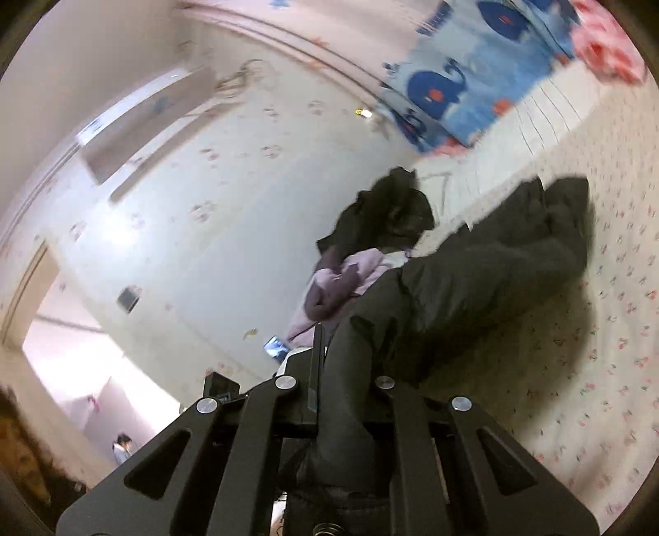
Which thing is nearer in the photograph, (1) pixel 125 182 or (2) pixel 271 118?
(1) pixel 125 182

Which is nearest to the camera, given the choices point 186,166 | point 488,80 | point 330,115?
point 488,80

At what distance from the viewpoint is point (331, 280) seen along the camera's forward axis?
77.0 cm

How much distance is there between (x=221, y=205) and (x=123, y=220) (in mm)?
499

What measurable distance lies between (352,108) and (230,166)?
2.388 feet

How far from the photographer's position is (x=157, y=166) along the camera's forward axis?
39.72 inches

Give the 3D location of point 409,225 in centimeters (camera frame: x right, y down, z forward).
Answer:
(29.8, -16.6, 91.2)

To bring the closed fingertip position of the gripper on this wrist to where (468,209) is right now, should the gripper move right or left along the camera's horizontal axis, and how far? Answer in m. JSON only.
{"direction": "right", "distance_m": 0.458}

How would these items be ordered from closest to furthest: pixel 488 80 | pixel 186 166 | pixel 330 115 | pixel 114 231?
pixel 488 80
pixel 114 231
pixel 186 166
pixel 330 115

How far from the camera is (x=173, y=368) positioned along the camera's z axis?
0.79m

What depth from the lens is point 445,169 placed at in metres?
0.92

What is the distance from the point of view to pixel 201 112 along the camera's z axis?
45.67 inches

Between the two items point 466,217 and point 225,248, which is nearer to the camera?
point 466,217

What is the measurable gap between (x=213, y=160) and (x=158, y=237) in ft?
1.58

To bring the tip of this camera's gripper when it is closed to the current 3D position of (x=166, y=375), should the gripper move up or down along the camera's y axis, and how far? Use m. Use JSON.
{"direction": "down", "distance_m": 0.364}

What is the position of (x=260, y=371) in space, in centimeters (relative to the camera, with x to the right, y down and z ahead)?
(-26.2, 38.4, 90.1)

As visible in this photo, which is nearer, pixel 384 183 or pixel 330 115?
pixel 384 183

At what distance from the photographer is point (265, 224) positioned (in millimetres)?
1107

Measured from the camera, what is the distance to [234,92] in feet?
4.10

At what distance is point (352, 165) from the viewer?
4.611ft

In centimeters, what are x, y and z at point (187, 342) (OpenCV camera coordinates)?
(-54.0, 27.4, 84.4)

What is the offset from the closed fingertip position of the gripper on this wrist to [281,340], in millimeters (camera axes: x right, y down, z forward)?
(-183, 231, 812)

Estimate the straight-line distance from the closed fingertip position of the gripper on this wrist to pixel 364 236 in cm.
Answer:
87.0

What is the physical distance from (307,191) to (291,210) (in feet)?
0.48

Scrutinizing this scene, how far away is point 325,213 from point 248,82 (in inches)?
42.88

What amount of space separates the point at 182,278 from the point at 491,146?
4.234 feet

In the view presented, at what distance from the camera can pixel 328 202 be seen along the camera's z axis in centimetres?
126.2
